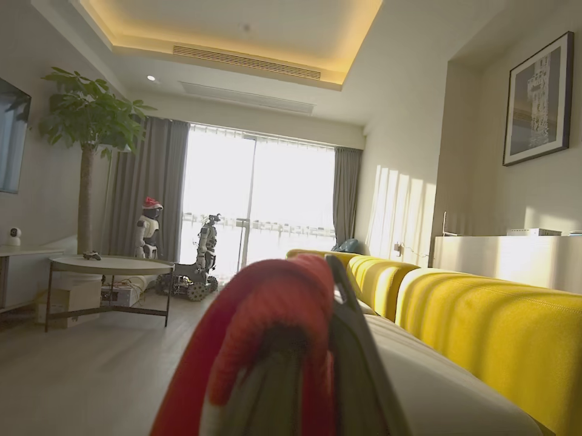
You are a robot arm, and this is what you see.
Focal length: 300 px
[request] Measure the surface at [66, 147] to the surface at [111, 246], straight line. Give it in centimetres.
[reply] I'd say 119.6 cm.
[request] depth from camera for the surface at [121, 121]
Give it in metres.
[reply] Estimated at 2.665 m.
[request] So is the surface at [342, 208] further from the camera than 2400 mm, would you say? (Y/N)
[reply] Y
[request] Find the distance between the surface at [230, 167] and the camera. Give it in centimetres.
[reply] Approximately 410.7 cm.
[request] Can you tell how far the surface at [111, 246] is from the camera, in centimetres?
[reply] Depth: 355.7 cm.
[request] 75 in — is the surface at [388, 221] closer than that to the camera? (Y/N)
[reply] N
